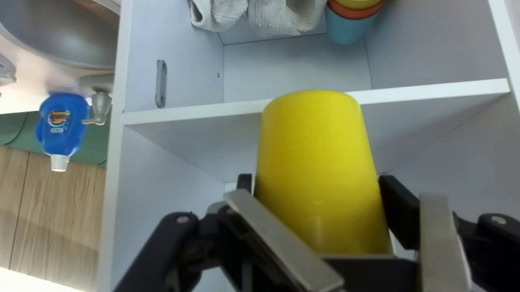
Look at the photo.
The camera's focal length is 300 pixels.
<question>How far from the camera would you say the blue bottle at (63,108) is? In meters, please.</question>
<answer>0.479 meters or so.</answer>
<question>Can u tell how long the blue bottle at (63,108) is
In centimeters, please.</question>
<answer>It measures roughly 12.7 centimeters.</answer>
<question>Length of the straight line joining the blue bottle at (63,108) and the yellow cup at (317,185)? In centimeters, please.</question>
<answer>Straight line: 49.4 centimeters.</answer>
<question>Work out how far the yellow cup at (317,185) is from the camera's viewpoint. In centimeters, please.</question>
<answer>Close to 13.2 centimeters.</answer>
